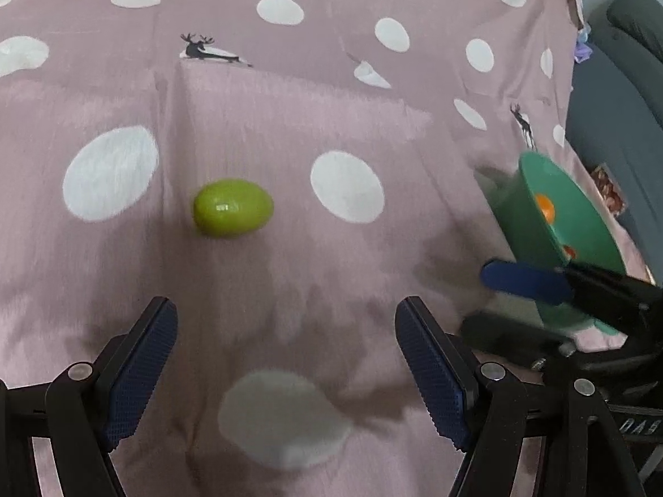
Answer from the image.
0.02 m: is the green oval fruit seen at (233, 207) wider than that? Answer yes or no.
yes
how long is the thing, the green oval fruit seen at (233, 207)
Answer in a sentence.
I'd guess 0.050 m.
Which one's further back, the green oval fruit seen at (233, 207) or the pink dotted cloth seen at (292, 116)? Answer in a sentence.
The pink dotted cloth, it's more distant.
